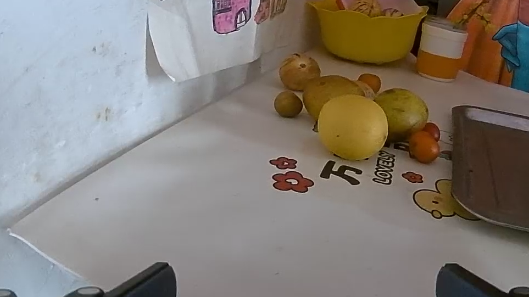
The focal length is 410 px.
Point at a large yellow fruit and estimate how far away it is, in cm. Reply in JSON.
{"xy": [352, 125], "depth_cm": 32.9}
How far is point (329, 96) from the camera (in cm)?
38.7
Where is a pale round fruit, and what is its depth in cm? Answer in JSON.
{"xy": [298, 70], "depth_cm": 49.8}
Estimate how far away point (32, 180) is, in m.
0.22
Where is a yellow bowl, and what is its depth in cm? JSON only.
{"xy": [352, 35], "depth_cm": 65.1}
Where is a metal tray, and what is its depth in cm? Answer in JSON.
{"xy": [521, 172], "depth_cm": 37.7}
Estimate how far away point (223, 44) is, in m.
0.41
